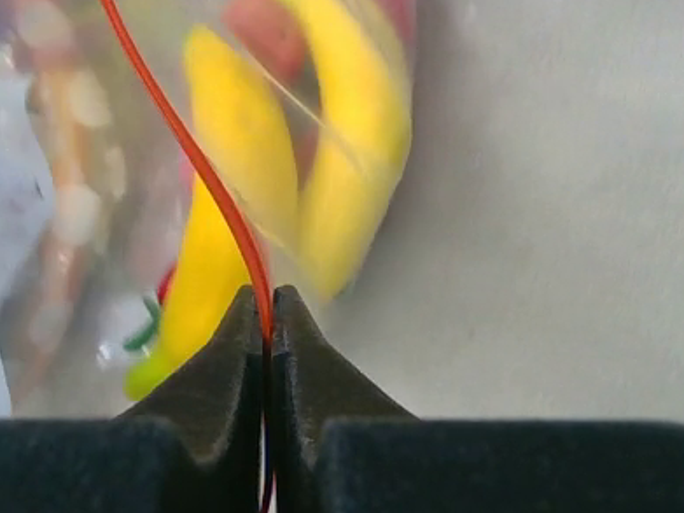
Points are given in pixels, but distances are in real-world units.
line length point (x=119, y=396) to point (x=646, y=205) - 27.6 cm
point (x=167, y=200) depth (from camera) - 36.2 cm
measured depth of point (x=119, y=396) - 37.2 cm
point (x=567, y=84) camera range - 29.4 cm
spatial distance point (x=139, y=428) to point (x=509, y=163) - 28.3 cm
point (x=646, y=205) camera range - 28.1 cm
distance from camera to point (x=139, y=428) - 3.5 cm
